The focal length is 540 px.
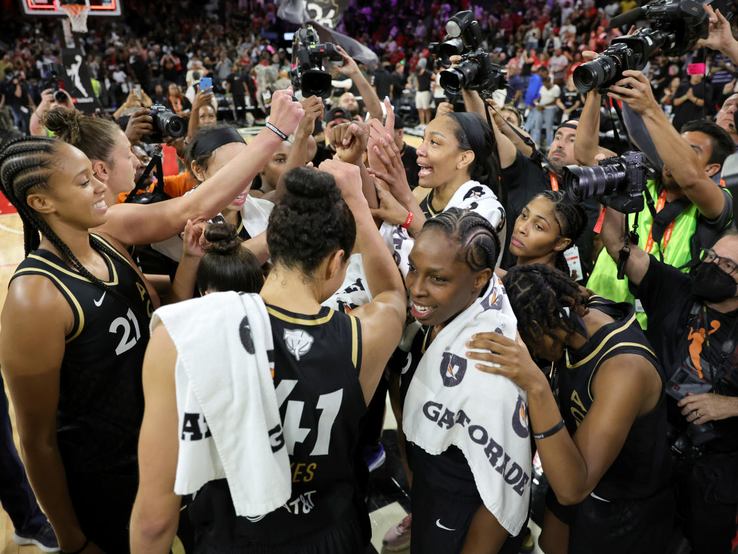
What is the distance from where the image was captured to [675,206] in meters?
2.75

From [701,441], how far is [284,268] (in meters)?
1.76

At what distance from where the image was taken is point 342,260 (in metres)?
1.45

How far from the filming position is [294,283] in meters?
1.37

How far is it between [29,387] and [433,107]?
13394 millimetres

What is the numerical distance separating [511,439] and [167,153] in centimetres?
1071

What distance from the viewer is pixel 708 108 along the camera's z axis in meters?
8.27

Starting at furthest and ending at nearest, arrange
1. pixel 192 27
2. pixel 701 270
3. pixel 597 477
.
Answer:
pixel 192 27 > pixel 701 270 > pixel 597 477

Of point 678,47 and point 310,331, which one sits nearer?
point 310,331

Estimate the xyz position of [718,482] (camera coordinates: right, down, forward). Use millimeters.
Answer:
(1294, 760, 2012)

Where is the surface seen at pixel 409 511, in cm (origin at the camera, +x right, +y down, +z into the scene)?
(20, 115, 268)

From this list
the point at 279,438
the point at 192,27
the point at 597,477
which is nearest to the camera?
the point at 279,438

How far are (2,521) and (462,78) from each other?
130 inches

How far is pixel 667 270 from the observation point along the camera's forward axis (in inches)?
92.7

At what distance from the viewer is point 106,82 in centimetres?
1612

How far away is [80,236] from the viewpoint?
1.81m

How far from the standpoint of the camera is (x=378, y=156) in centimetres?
225

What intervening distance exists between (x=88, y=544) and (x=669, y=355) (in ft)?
8.05

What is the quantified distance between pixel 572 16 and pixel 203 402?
700 inches

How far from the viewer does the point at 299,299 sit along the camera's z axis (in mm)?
1357

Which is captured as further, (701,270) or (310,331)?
(701,270)

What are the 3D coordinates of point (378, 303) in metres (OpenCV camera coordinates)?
(0.03, 0.08, 1.55)

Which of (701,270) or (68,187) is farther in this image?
(701,270)
